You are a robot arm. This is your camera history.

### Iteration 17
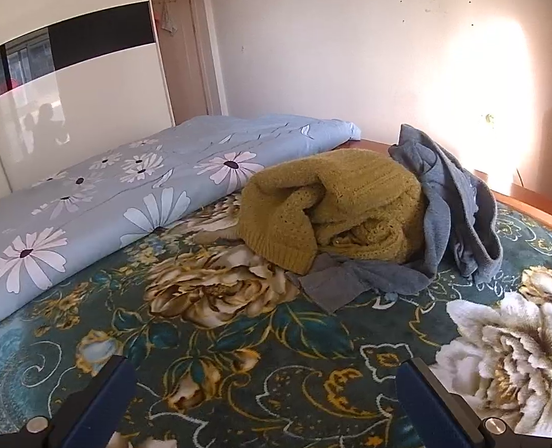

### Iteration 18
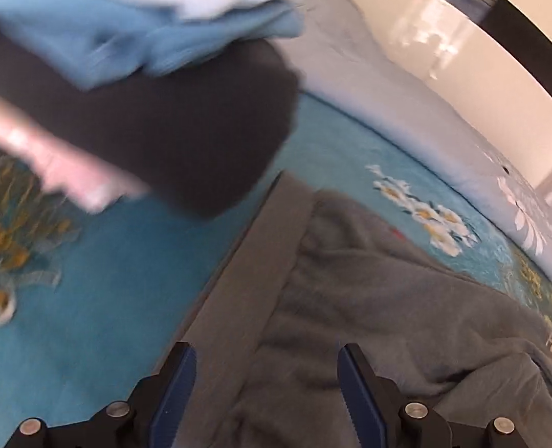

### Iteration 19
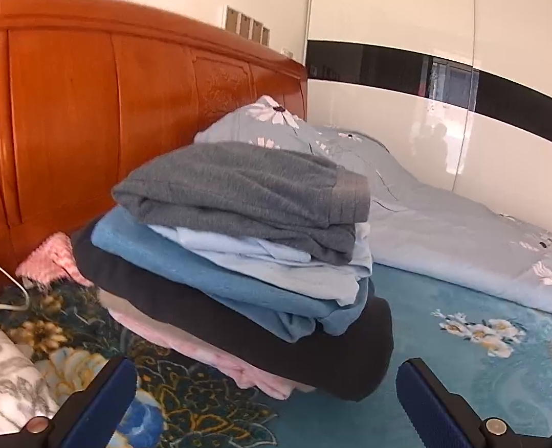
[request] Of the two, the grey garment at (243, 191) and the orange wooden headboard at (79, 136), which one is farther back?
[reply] orange wooden headboard
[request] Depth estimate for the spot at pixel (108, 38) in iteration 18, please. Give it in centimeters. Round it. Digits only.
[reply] 12
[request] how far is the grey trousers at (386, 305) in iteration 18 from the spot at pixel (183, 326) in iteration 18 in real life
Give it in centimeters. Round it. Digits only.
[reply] 15
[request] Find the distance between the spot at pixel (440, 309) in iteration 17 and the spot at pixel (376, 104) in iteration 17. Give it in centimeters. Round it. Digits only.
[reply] 201
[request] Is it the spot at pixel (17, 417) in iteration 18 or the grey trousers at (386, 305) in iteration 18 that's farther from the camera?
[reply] grey trousers at (386, 305) in iteration 18
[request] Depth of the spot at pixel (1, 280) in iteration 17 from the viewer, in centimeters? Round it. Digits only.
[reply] 39
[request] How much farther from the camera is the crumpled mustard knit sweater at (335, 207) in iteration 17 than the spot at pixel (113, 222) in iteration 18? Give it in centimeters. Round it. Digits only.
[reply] 15
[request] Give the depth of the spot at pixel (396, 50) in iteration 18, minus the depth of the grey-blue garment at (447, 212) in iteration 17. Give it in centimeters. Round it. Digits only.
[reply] 117
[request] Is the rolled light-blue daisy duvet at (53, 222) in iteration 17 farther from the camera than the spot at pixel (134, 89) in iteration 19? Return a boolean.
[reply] False
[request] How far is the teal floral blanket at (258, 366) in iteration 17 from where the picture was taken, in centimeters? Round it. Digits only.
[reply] 29
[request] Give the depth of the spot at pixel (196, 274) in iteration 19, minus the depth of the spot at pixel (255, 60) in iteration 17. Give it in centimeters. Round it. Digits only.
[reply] -250
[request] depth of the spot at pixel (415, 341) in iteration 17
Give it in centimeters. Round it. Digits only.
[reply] 28
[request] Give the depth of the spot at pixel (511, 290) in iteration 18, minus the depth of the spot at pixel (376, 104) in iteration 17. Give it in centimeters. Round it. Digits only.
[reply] -160
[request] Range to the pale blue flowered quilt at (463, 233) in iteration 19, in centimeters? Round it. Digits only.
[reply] 78
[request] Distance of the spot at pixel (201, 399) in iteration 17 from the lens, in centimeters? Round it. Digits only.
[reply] 26
